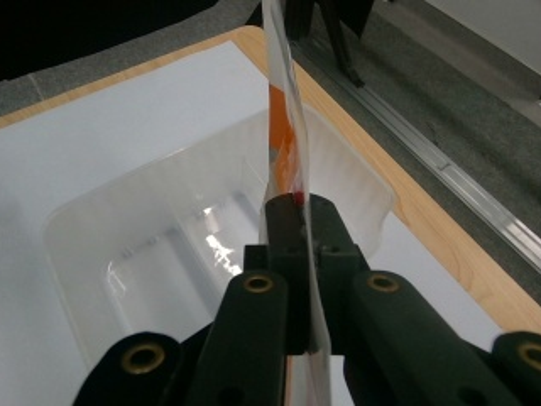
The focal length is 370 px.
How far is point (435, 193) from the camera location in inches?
46.14

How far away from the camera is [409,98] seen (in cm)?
137.1

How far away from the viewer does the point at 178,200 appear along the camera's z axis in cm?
32.6

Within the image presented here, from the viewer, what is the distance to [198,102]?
434 millimetres

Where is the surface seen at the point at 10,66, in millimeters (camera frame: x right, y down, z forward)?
(-781, -409, 1084)

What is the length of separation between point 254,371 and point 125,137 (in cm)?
39.7

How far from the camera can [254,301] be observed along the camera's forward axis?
0.066 metres

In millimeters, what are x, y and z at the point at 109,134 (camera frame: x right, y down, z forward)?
(-180, -76, 404)

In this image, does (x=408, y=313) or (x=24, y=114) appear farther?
(x=24, y=114)

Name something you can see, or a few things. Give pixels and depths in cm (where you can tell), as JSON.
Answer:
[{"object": "tub", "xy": [186, 246], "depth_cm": 34.4}, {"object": "packet", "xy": [284, 127]}]

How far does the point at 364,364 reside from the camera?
0.208 feet

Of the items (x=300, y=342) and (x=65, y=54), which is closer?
(x=300, y=342)

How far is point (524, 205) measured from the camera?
1.164 m

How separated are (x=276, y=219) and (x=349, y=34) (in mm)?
1630

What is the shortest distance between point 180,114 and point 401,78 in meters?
1.230

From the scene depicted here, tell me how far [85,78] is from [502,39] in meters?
1.546

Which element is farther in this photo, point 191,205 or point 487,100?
point 487,100

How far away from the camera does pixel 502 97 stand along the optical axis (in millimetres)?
1397
